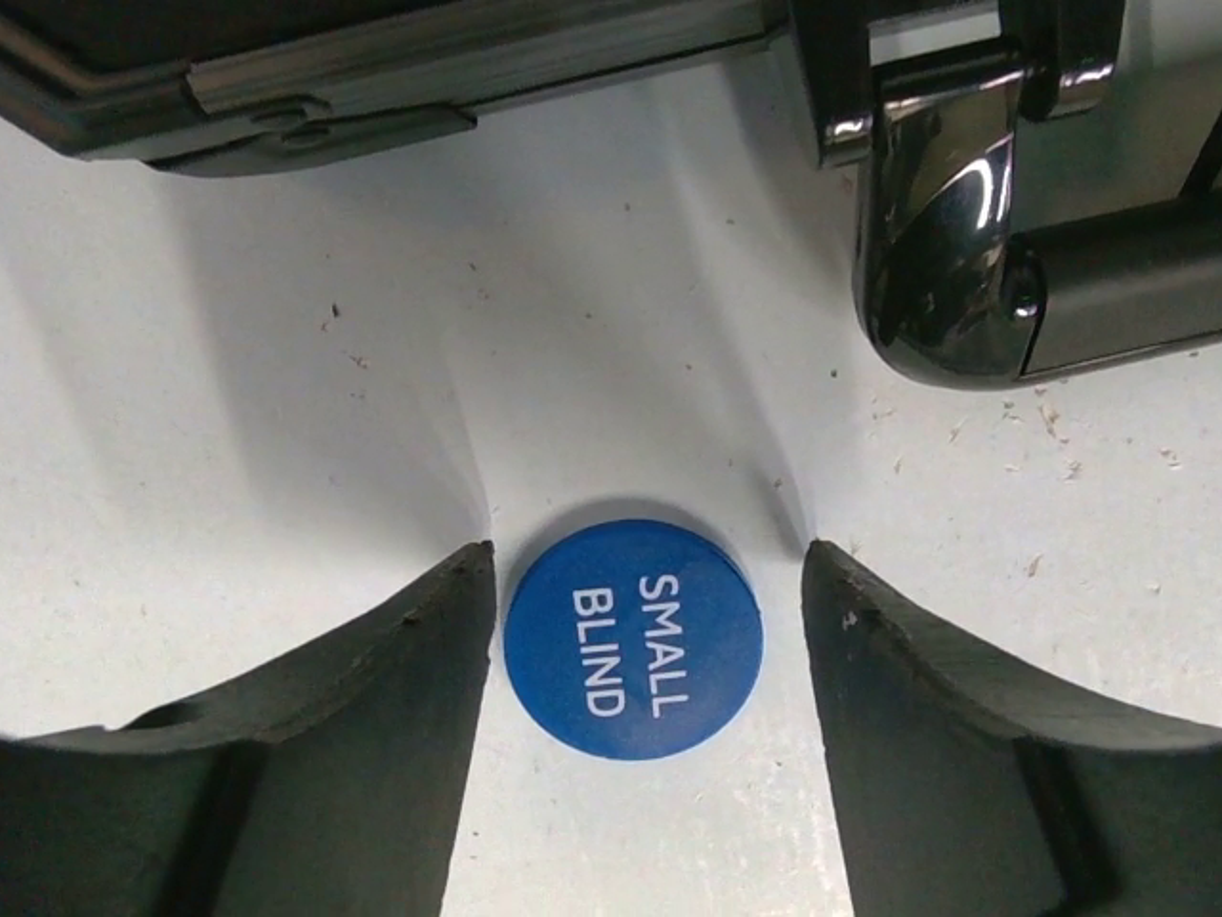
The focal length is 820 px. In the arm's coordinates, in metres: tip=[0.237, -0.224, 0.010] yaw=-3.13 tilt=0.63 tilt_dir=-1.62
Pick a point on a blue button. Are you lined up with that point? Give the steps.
Blue button: at (634, 619)
Going straight down, the gripper lands at: (646, 564)
Error right in the picture ≈ -0.002 m
Error up in the picture ≈ -0.010 m
Picture right, in the arm's axes = (cos(yaw), sin(yaw)) = (cos(-3.13), sin(-3.13)) = (-1.000, -0.012)
Picture up, in the arm's axes = (-sin(yaw), cos(yaw)) = (0.012, -1.000)
Move = error right × picture right + error up × picture up = -0.002 × (-1.000, -0.012) + (-0.010) × (0.012, -1.000) = (0.002, 0.010) m
Goal = tip + move = (0.237, -0.224) + (0.002, 0.010) = (0.239, -0.214) m
Length of the move = √(0.002² + 0.010²) = 0.010 m
Lined up (within 0.02 m)? 0.010 < 0.02, so yes
